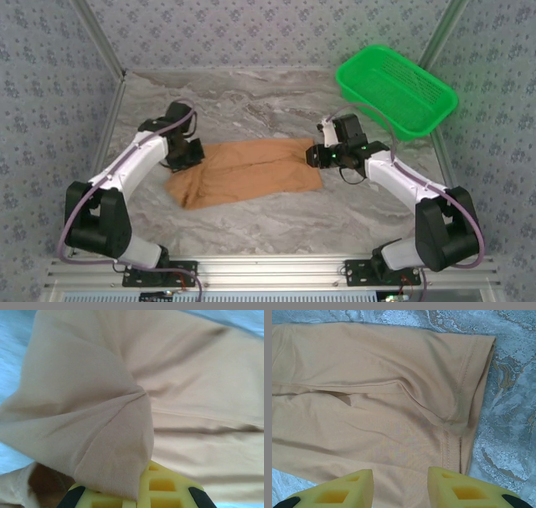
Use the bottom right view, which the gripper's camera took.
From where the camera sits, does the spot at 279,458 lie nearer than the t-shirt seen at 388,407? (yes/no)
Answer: no
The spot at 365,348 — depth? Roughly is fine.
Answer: 22 centimeters
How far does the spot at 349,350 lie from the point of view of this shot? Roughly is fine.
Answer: 23 centimeters
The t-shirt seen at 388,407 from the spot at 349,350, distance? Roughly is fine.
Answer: 10 centimeters
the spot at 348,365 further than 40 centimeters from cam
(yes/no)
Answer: no
